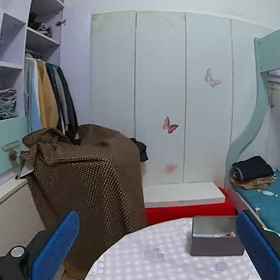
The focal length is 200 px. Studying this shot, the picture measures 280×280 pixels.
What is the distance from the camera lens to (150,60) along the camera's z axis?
145.5cm

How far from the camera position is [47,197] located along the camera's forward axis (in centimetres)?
89.0

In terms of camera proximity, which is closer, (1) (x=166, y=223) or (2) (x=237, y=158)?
(1) (x=166, y=223)

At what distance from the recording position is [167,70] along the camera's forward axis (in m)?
1.463

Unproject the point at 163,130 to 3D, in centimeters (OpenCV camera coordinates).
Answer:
(18.1, -7.3, 155.4)

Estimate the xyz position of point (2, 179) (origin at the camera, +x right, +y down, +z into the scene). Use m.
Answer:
(-0.668, 0.174, 0.766)

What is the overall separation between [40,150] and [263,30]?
1.942m

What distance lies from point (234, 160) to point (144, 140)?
2.574ft

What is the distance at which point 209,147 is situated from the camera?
1.555 m

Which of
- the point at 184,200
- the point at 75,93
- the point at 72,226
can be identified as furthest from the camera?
the point at 75,93

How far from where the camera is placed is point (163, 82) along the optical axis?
148.3 centimetres

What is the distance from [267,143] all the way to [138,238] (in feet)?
5.029

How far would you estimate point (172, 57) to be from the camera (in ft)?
4.730

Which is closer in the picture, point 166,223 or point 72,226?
point 72,226

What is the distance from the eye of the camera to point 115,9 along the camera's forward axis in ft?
4.520

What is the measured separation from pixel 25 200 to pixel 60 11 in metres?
1.450

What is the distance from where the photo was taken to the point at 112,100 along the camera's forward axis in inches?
60.03
